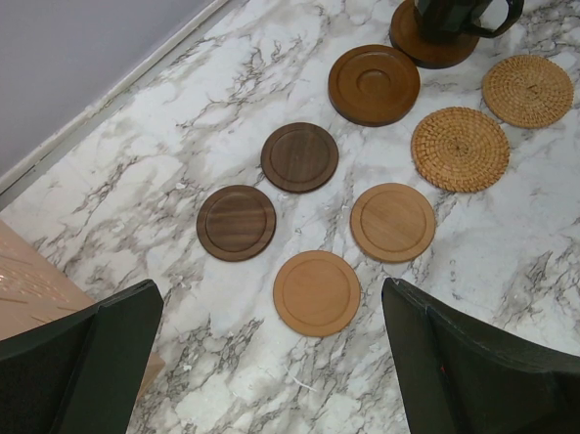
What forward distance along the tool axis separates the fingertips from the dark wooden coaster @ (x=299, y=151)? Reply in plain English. It's 282 millimeters.
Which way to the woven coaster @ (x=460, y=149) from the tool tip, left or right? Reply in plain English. From what I can see, right.
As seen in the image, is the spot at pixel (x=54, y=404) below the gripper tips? Yes.
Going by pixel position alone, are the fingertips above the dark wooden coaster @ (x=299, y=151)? No.
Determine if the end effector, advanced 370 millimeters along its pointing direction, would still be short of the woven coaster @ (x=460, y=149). no
